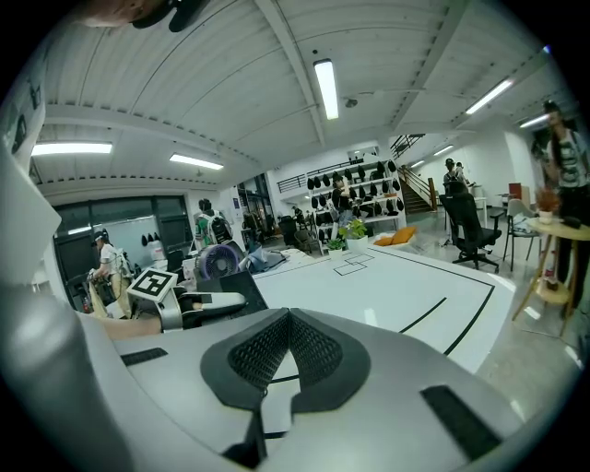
Which would the camera see as farther away: the spot at (336, 179) or the spot at (216, 191)? The spot at (216, 191) lies farther out.
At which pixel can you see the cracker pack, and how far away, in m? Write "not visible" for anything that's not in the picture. not visible
From the camera, how far is the spot at (330, 178)? 2.85m or so.
Give a pixel on a round purple-rimmed fan, and its distance along the optical axis in m. Write "not visible" for anything that's not in the picture. (218, 260), 0.49m
